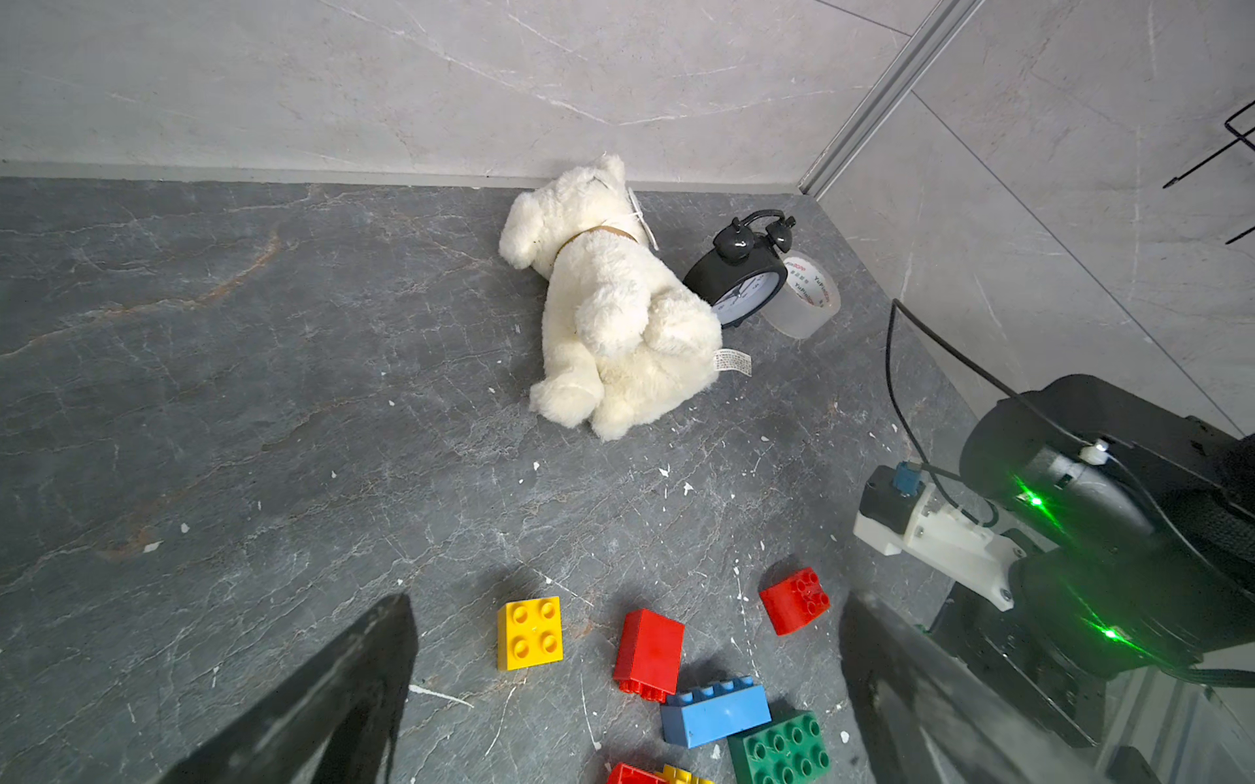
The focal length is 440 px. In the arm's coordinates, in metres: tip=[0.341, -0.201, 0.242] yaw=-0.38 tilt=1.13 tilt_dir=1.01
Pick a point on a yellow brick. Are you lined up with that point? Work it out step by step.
Yellow brick: at (529, 622)
Spot straight below the gripper: (493, 684)
Offset right in the picture: about 0.011 m
Offset up in the picture: about 0.027 m
Picture right, in the arm's axes = (cos(yaw), sin(yaw)) = (cos(-0.38), sin(-0.38)) = (0.929, -0.371)
Picture up, in the arm's axes = (-sin(yaw), cos(yaw)) = (0.371, 0.929)
Move = offset right * picture right + offset up * picture up = 0.011 * (0.929, -0.371) + 0.027 * (0.371, 0.929) = (0.020, 0.021) m
Goal = tip + move = (0.341, -0.201) + (0.020, 0.021) = (0.361, -0.180) m
Distance to move = sqrt(0.020^2 + 0.021^2) = 0.029 m
Lined up (within 0.02 m)? 0.029 >= 0.02, so no
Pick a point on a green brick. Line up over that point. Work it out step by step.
Green brick: at (778, 752)
Spot straight below the gripper: (493, 684)
Offset right in the picture: about 0.186 m
Offset up in the picture: about -0.032 m
Picture right, in the arm's axes = (cos(yaw), sin(yaw)) = (cos(-0.38), sin(-0.38)) = (0.929, -0.371)
Picture up, in the arm's axes = (-sin(yaw), cos(yaw)) = (0.371, 0.929)
Move = offset right * picture right + offset up * picture up = 0.186 * (0.929, -0.371) + (-0.032) * (0.371, 0.929) = (0.161, -0.099) m
Goal = tip + move = (0.341, -0.201) + (0.161, -0.099) = (0.502, -0.300) m
Distance to move = sqrt(0.161^2 + (-0.099)^2) = 0.189 m
Lined up before moving (within 0.02 m)? 0.189 >= 0.02, so no
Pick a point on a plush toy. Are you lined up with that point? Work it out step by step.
Plush toy: at (629, 330)
Spot straight below the gripper: (493, 684)
Offset right in the picture: about 0.042 m
Offset up in the picture: about 0.178 m
Picture right, in the arm's axes = (cos(yaw), sin(yaw)) = (cos(-0.38), sin(-0.38)) = (0.929, -0.371)
Picture up, in the arm's axes = (-sin(yaw), cos(yaw)) = (0.371, 0.929)
Move = offset right * picture right + offset up * picture up = 0.042 * (0.929, -0.371) + 0.178 * (0.371, 0.929) = (0.105, 0.150) m
Goal = tip + move = (0.341, -0.201) + (0.105, 0.150) = (0.446, -0.051) m
Distance to move = sqrt(0.105^2 + 0.150^2) = 0.183 m
Lined up (within 0.02 m)? 0.183 >= 0.02, so no
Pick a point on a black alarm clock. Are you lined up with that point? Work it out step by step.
Black alarm clock: at (738, 276)
Spot straight below the gripper: (493, 684)
Offset right in the picture: about 0.163 m
Offset up in the picture: about 0.302 m
Picture right, in the arm's axes = (cos(yaw), sin(yaw)) = (cos(-0.38), sin(-0.38)) = (0.929, -0.371)
Picture up, in the arm's axes = (-sin(yaw), cos(yaw)) = (0.371, 0.929)
Move = offset right * picture right + offset up * picture up = 0.163 * (0.929, -0.371) + 0.302 * (0.371, 0.929) = (0.263, 0.220) m
Goal = tip + move = (0.341, -0.201) + (0.263, 0.220) = (0.604, 0.019) m
Distance to move = sqrt(0.263^2 + 0.220^2) = 0.343 m
Lined up (within 0.02 m)? 0.343 >= 0.02, so no
